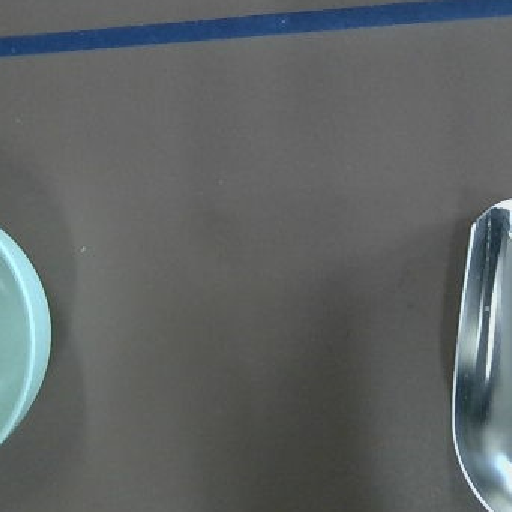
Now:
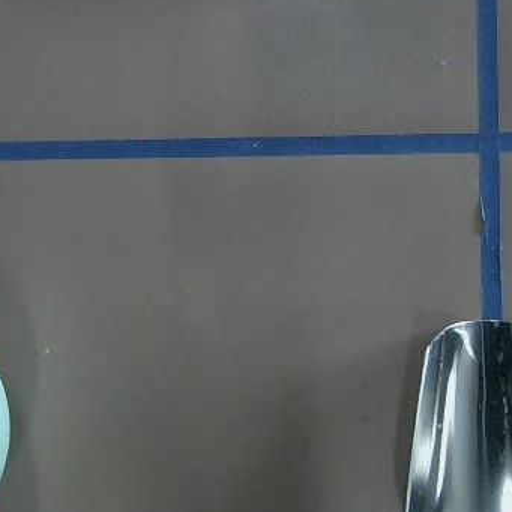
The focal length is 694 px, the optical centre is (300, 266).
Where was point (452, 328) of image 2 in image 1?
[499, 206]
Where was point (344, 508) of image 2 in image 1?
[390, 396]
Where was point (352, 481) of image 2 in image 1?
[397, 369]
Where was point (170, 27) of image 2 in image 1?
out of view
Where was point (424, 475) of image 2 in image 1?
[471, 359]
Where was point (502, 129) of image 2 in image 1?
out of view
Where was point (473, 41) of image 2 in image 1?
out of view
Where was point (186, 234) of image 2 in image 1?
[216, 122]
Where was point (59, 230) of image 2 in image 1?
[86, 124]
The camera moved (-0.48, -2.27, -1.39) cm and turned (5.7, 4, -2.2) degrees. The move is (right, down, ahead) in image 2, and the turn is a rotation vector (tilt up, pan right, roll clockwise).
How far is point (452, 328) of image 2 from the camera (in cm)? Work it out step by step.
Same point in image 1: (499, 206)
Lens distortion: small
Without the rotation = (499, 206) rotated by (-5.7, -4, 2.2) degrees = (448, 282)
Parallax in y = 282 - 328 = -46 px
Pixels from centre = 282 - 266 = 16 px
Depth = (focal length * move down - pixels from centre * move ahead) / parallax = (694 * (-2.27) - 16 * (-1.39)) / (-46) = (-1575.38 - (-22.24)) / (-46) = -1553.14 / (-46) = 33.8 cm
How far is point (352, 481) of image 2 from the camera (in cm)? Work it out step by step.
Same point in image 1: (397, 369)
Lens distortion: small
Without the rotation = (397, 369) rotated by (-5.7, -4, 2.2) degrees = (344, 443)
Parallax in y = 443 - 481 = -38 px
Pixels from centre = 443 - 266 = 177 px
Depth = (focal length * move down - pixels from centre * move ahead) / parallax = (694 * (-2.27) - 177 * (-1.39)) / (-38) = (-1575.38 - (-246.03)) / (-38) = -1329.35 / (-38) = 35.0 cm
